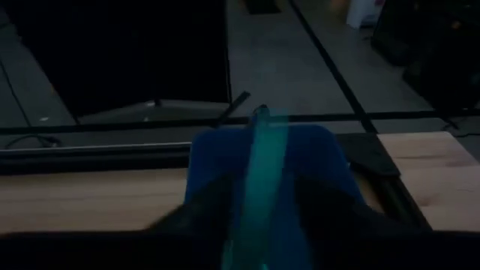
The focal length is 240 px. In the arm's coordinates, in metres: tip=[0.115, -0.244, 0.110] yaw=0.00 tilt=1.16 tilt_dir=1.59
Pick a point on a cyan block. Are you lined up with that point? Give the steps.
Cyan block: at (259, 180)
Going straight down, the gripper lands: below the image
Error right in the image ≈ -0.003 m
Error up in the image ≈ -0.013 m (measured in the arm's xy plane; from this camera angle, the point appears above the landing spot)
Image right, in the arm's axes = (cos(yaw), sin(yaw)) = (cos(0.00), sin(0.00)) = (1.000, 0.000)
Image up, in the arm's axes = (-sin(yaw), cos(yaw)) = (0.000, 1.000)
Move = error right · image right + error up · image up = -0.003 · (1.000, 0.000) + (-0.013) · (0.000, 1.000) = (-0.003, -0.013) m
New position = tip + move = (0.115, -0.244) + (-0.003, -0.013) = (0.112, -0.257) m
Distance to move = √((-0.003)² + (-0.013)²) = 0.013 m
Lined up (within 0.02 m)? 0.013 < 0.02, so yes
